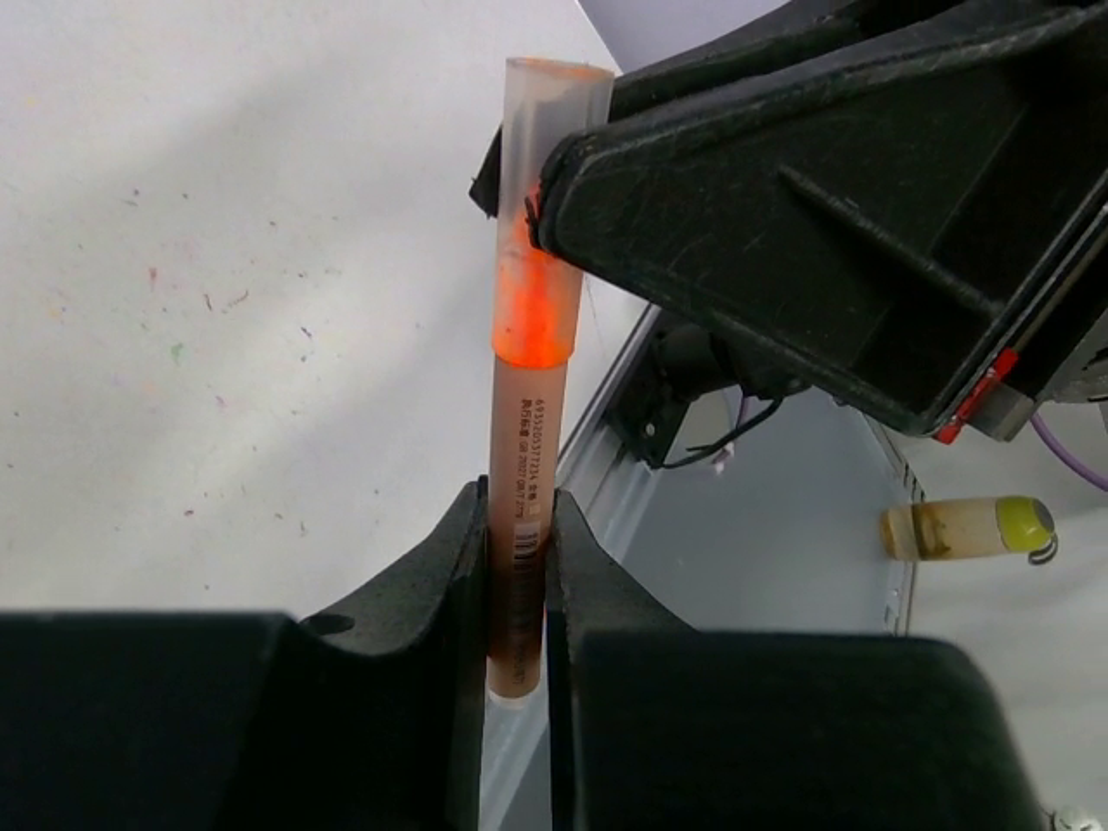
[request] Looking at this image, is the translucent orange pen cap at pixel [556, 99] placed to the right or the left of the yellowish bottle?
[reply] left
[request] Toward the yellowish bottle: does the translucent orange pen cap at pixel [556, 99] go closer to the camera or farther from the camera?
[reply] farther
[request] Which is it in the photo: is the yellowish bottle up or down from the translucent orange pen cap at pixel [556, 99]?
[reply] down
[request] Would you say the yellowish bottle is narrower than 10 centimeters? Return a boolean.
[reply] True
